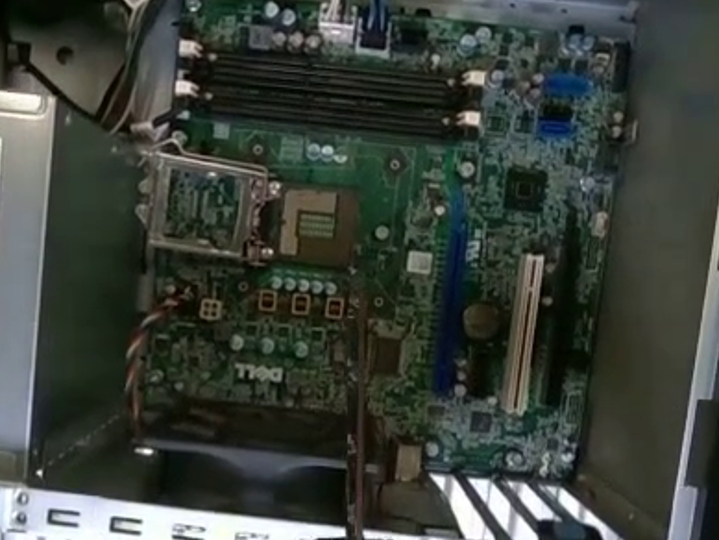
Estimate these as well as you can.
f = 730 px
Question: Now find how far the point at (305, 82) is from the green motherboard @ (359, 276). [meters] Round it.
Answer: Roughly 0.11 meters.

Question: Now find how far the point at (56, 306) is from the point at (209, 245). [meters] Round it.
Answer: Roughly 0.12 meters.

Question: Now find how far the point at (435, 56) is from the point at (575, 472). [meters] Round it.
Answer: Roughly 0.24 meters.

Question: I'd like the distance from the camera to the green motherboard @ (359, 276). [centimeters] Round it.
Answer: Roughly 40 centimeters.

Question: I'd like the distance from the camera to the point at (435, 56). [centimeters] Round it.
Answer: Roughly 40 centimeters.

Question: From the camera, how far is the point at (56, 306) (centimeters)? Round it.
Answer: Roughly 27 centimeters.

